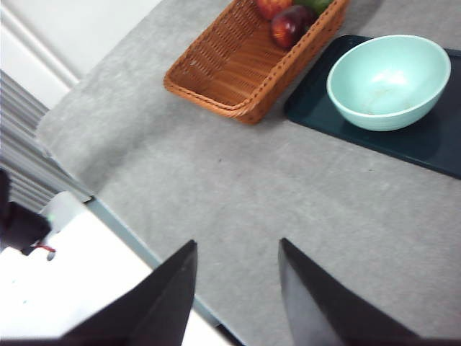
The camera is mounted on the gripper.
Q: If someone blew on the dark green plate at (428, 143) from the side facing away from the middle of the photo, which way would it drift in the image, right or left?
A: Left
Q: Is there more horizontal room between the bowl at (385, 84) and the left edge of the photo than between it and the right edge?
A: Yes
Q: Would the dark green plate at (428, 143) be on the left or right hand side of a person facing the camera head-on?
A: Left
